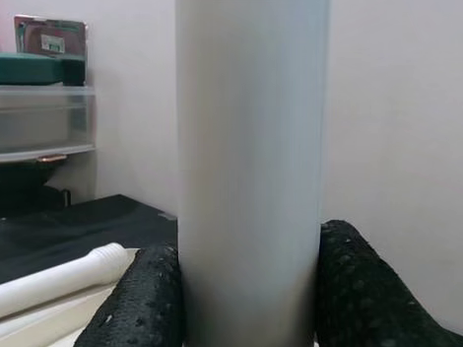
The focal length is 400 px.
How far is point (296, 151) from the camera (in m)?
0.074
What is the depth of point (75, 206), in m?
0.857
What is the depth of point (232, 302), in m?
0.079
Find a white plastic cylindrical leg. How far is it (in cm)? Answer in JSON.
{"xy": [250, 34], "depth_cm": 6.8}
